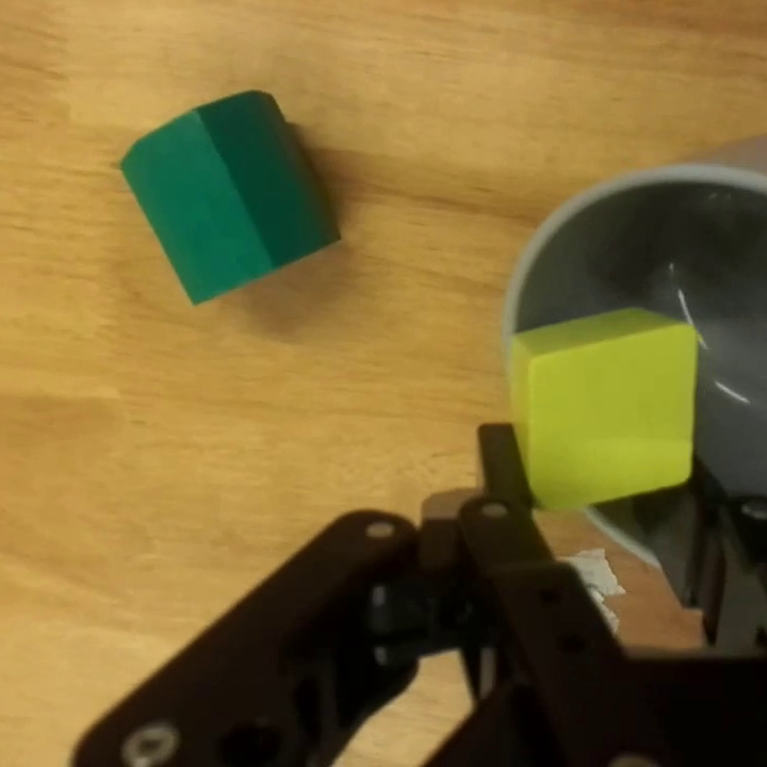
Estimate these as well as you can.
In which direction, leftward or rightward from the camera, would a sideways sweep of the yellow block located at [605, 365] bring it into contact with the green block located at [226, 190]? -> leftward
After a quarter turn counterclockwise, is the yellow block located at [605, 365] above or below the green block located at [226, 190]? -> above
